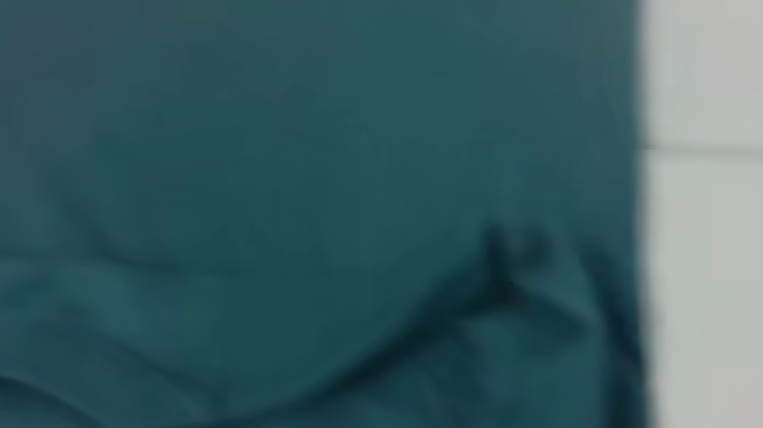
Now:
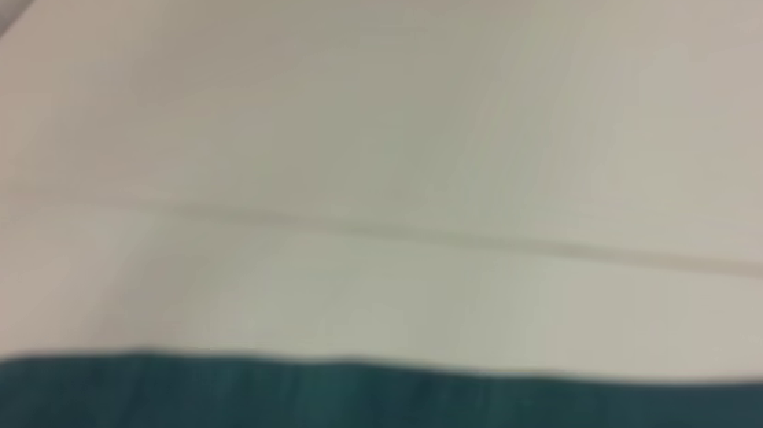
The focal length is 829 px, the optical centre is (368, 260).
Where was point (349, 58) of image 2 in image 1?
out of view
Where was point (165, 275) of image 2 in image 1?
out of view
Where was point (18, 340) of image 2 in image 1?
out of view
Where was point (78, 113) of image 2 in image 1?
out of view
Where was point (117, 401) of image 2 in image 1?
out of view
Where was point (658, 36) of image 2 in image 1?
out of view
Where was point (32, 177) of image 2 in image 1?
out of view
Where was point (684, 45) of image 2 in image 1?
out of view
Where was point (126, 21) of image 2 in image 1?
out of view
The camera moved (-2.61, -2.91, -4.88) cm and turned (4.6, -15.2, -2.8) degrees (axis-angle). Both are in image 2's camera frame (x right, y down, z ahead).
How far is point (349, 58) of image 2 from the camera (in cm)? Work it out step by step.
Same point in image 1: out of view, so can't triangulate
Depth ~ 64.4 cm
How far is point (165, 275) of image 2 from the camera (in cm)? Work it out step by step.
Same point in image 1: out of view, so can't triangulate
Depth ~ 55.6 cm
